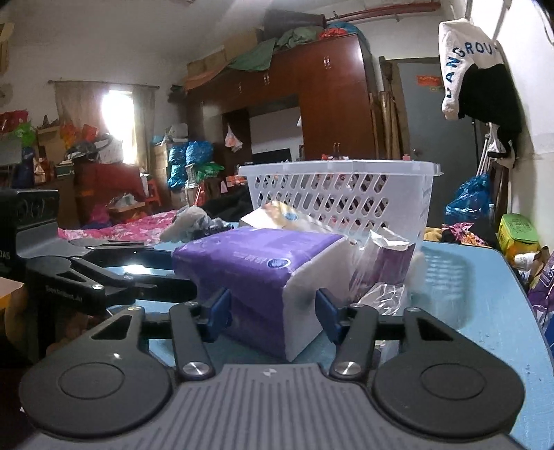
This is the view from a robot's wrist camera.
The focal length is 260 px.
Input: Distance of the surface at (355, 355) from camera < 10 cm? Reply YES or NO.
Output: YES
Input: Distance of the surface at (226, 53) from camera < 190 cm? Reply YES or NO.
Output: NO
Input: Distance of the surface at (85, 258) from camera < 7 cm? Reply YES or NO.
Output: NO
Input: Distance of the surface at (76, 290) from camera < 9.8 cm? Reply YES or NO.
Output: NO
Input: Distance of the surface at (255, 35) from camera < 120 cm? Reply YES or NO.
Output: NO
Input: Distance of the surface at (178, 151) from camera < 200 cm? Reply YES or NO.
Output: NO
